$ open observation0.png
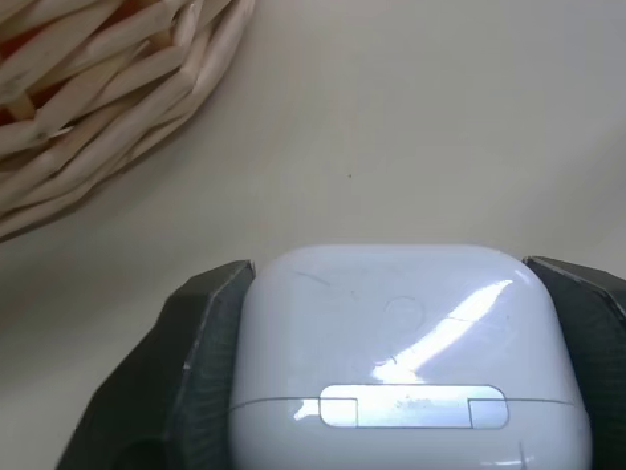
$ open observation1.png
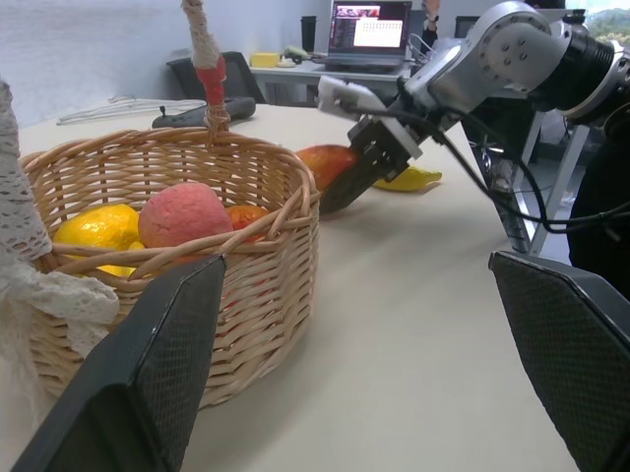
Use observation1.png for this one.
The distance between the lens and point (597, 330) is 6.4 centimeters.
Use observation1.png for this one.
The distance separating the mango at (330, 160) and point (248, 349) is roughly 22.6 centimeters.
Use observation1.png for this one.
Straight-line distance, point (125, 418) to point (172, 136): 31.3 centimeters.
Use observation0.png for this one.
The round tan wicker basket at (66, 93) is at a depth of 11.4 centimeters.
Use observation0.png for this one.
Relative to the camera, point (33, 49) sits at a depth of 10.2 centimeters.
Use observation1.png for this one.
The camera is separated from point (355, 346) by 25.6 centimeters.
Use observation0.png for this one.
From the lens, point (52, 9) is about 10.1 centimeters away.
